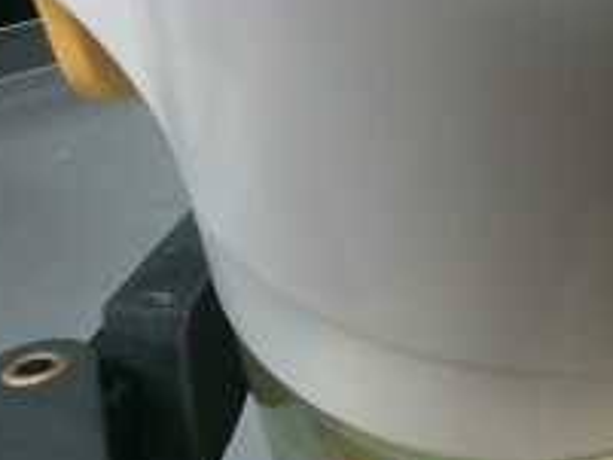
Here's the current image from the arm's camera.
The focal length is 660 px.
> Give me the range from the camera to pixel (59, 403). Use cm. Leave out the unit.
6.5
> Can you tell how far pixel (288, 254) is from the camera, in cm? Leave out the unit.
5.8
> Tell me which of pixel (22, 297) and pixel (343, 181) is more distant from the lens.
pixel (22, 297)
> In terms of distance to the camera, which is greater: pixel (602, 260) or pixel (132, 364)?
pixel (132, 364)
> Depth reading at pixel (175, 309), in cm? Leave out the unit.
7.4
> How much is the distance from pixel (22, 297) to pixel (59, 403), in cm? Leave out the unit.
15.7
